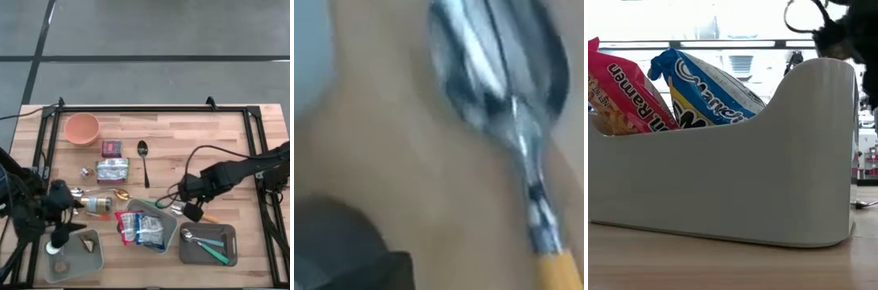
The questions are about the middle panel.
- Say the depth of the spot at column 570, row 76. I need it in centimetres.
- About 18.5 centimetres from the camera.
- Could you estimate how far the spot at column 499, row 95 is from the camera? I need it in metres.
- Depth: 0.183 metres.
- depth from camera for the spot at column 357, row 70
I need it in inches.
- The depth is 8.2 inches.
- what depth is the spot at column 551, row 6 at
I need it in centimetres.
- Around 18.3 centimetres.
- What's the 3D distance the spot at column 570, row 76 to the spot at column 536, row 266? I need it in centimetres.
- About 6.5 centimetres apart.
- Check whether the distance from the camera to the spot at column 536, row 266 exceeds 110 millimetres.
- yes
